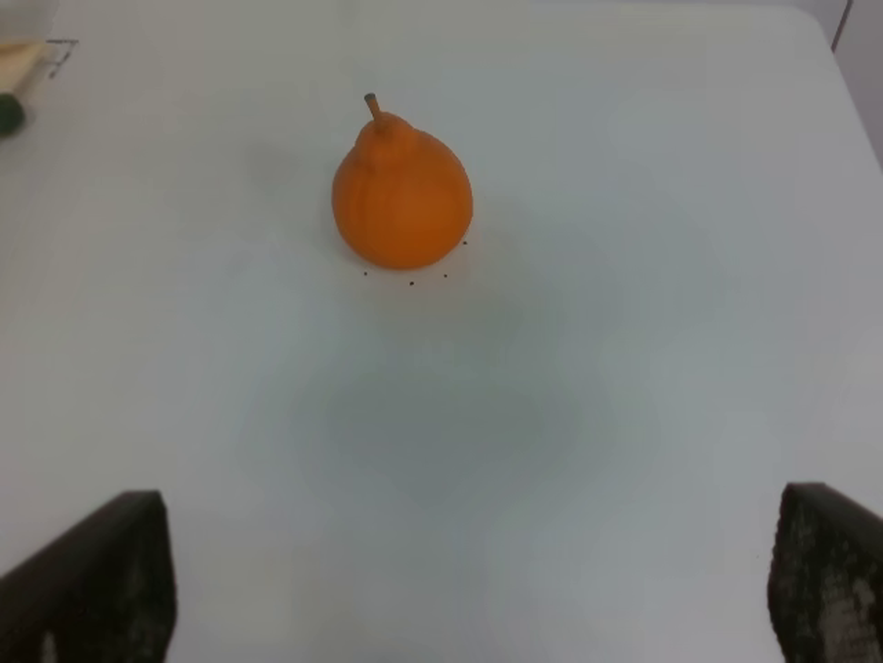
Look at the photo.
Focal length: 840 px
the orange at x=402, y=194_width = 8 cm
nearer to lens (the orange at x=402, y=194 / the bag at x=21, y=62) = the orange
